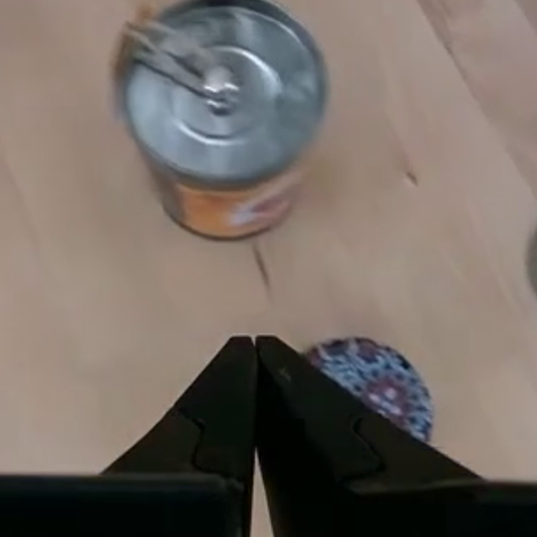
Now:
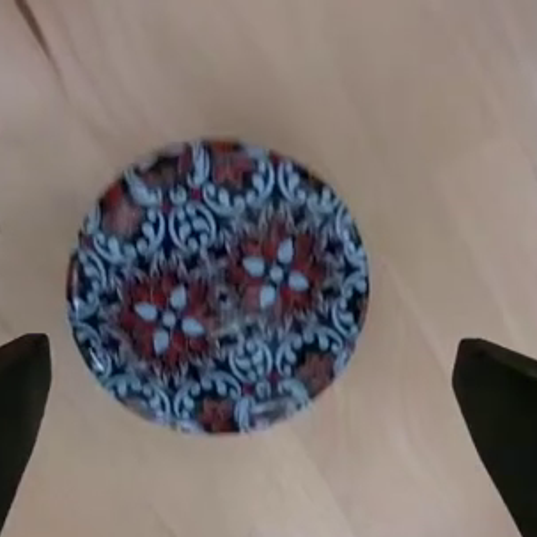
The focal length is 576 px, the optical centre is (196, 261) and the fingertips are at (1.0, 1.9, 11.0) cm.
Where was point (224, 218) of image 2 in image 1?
[362, 372]
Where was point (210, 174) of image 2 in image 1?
[358, 352]
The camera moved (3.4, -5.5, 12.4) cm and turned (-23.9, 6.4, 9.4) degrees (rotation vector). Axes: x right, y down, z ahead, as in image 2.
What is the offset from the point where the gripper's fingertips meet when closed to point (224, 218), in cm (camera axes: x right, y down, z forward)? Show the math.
Match in image 1: (362, 372)
Lens distortion: small
Without the rotation = (362, 372) rotated by (23.9, -6.4, -9.4) degrees = (292, 106)
Shift in y = 106 − 218 = -112 px
Pixels from centre = 106 − 261 = -155 px
Depth = (focal length × move down − pixels from centre × move ahead) ÷ shift = (576 × (-5.5) − (-155) × 12.4) ÷ (-112) = (-3168 − (-1922)) ÷ (-112) = -1246 ÷ (-112) = 11.1 cm
Right of the camera = (x − centre x) × depth ÷ focal length = (224 − 196) × 11.1 ÷ 576 = 0.5 cm
Down from the camera = (y − centre y) × depth ÷ focal length = (218 − 261) × 11.1 ÷ 576 = -0.8 cm
From the fingertips = (right, down, depth) − fingertips = (0.5, -0.8, 11.1) − (1.0, 1.9, 11.0) = (-0.5, -2.7, 0.1) cm
Between the fingers? no
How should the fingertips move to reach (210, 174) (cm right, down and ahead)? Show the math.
Match in image 1: (358, 352)
Lens distortion: small
Without the rotation = (358, 352) rotated by (23.9, -6.4, -9.4) degrees = (286, 86)
Shift in y = 86 − 174 = -88 px
Pixels from centre = 86 − 261 = -175 px
Depth = (focal length × move down − pixels from centre × move ahead) ÷ shift = (576 × (-5.5) − (-175) × 12.4) ÷ (-88) = (-3168 − (-2170)) ÷ (-88) = -998 ÷ (-88) = 11.3 cm
Right of the camera = (x − centre x) × depth ÷ focal length = (210 − 196) × 11.3 ÷ 576 = 0.3 cm
Down from the camera = (y − centre y) × depth ÷ focal length = (174 − 261) × 11.3 ÷ 576 = -1.7 cm
From the fingertips = (right, down, depth) − fingertips = (0.3, -1.7, 11.3) − (1.0, 1.9, 11.0) = (-0.7, -3.6, 0.3) cm
Between the fingers? no
